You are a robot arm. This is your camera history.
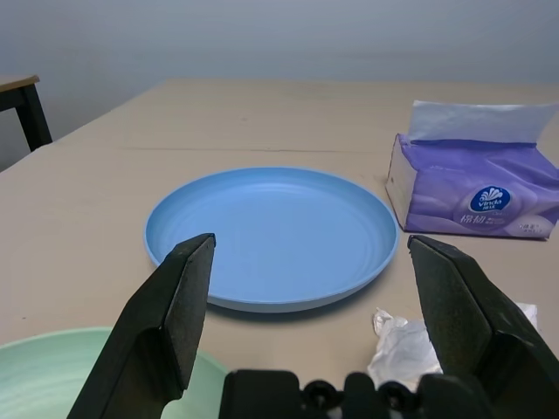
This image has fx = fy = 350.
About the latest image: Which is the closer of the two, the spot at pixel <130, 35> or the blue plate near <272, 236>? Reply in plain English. Closer: the blue plate near <272, 236>
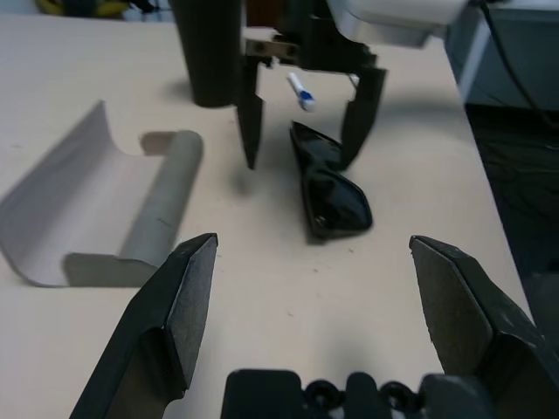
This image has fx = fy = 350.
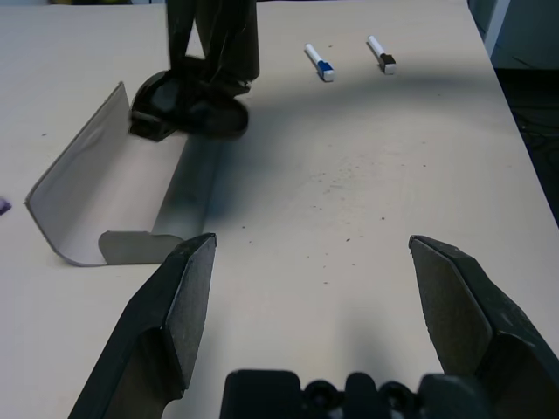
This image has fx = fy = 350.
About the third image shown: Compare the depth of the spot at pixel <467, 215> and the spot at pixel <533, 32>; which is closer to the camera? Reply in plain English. Looks like the spot at pixel <467, 215>.
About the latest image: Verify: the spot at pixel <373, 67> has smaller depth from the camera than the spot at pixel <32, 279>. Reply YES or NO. NO
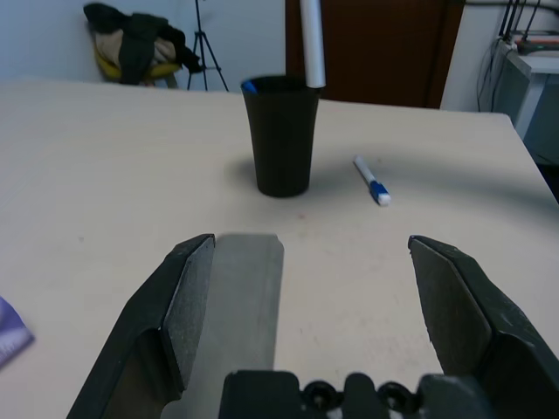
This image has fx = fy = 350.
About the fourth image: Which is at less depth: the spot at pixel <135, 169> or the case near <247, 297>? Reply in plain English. The closer one is the case near <247, 297>.
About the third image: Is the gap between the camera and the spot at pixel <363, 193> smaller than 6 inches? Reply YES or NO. NO
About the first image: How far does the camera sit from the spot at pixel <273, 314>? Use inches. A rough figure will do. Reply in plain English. 8 inches, roughly.
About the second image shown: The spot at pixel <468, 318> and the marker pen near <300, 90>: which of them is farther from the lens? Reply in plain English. The marker pen near <300, 90> is further.
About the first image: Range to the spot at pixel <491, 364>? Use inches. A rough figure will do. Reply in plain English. That's 3 inches.
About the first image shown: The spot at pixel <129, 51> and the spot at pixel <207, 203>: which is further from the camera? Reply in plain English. The spot at pixel <129, 51> lies farther out.
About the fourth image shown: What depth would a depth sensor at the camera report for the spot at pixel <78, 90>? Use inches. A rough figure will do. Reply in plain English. About 32 inches.
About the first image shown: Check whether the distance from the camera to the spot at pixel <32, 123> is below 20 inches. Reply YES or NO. NO
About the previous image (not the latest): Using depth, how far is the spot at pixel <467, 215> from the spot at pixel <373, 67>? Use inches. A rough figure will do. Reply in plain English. They're about 10 inches apart.
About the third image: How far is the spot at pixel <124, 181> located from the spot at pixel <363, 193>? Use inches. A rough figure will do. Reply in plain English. Looks like 7 inches.
